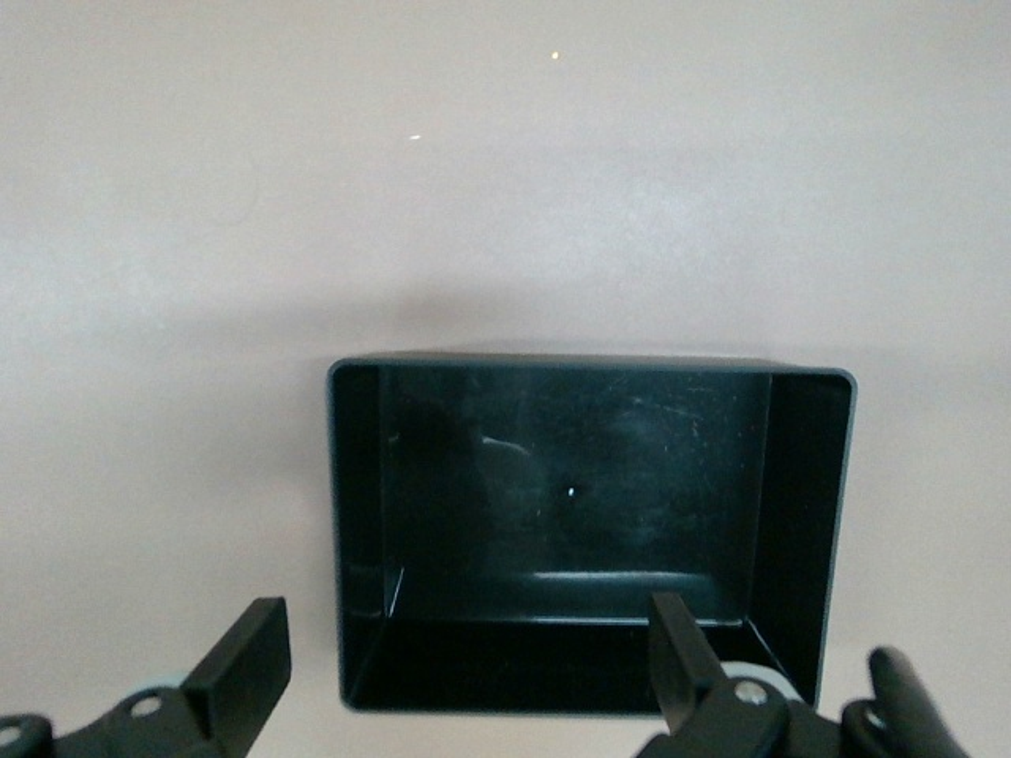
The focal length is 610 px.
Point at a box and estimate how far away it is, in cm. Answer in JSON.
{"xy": [522, 496], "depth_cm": 48.6}
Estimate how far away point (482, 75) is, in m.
0.433
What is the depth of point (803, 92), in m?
0.431
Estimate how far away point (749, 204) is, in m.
0.446
